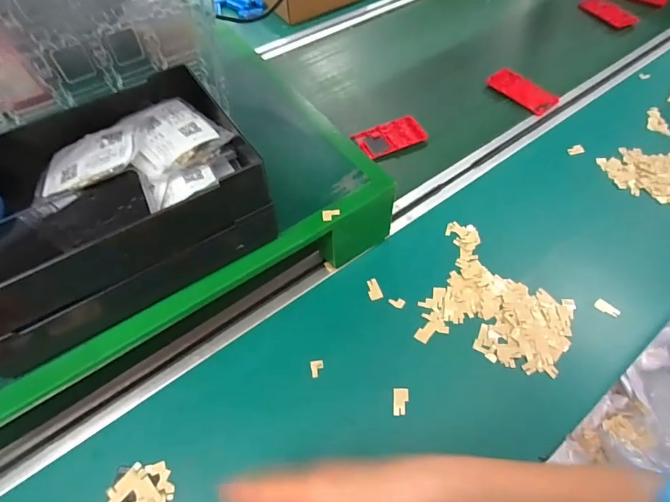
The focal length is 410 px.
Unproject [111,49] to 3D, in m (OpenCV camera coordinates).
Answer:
(-0.192, -0.174, 0.360)

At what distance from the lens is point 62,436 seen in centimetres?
42.4

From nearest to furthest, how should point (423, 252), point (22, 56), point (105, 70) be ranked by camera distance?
point (22, 56) < point (105, 70) < point (423, 252)

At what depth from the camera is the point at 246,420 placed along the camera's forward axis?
1.439 feet

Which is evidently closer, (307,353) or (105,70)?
(105,70)

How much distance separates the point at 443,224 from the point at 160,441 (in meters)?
0.418

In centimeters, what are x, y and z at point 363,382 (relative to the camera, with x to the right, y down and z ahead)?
(3.3, 14.8, 46.0)

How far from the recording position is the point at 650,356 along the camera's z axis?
2.077 ft

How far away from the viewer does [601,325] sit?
478 millimetres

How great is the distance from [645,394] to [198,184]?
0.734 m

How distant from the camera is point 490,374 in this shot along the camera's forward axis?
17.73 inches

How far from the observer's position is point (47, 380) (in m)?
0.353

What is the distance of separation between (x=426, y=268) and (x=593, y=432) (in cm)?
39.0

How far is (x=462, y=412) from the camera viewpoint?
17.16 inches

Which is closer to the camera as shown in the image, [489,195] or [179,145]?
[179,145]

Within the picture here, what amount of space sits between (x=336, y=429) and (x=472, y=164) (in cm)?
42.5

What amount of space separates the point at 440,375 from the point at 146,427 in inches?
12.34

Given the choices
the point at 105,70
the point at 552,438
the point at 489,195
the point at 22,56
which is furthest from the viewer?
the point at 489,195

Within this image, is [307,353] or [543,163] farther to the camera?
[543,163]

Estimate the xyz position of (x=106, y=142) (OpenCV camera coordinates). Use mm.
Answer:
(-198, -95, 366)

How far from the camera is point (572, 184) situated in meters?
0.595

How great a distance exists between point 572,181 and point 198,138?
1.760 ft

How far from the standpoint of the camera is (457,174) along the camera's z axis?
60.5cm
